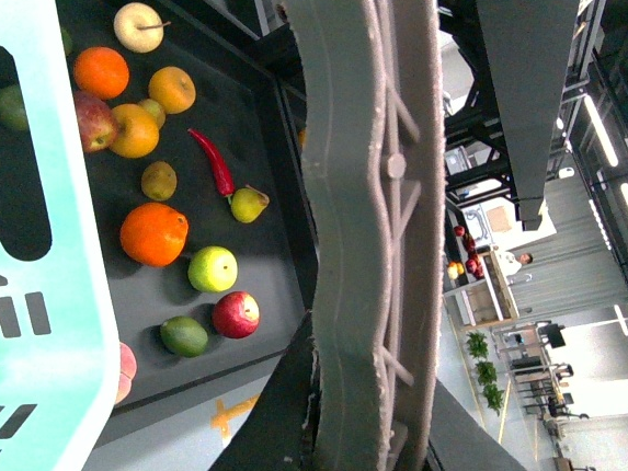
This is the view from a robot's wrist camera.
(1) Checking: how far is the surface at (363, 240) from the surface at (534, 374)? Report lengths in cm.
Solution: around 4.7 cm
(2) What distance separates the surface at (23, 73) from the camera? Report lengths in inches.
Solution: around 7.6 in
